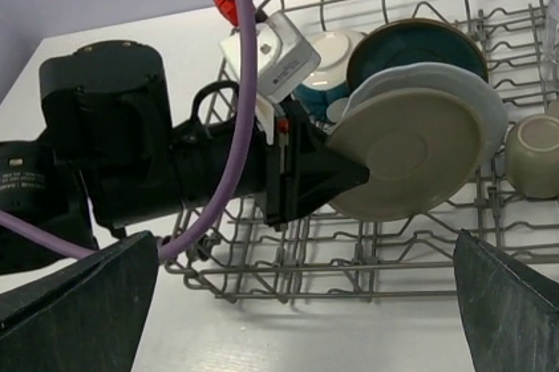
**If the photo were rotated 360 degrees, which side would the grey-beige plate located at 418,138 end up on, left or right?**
Right.

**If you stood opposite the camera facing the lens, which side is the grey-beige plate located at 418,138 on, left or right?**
Left.

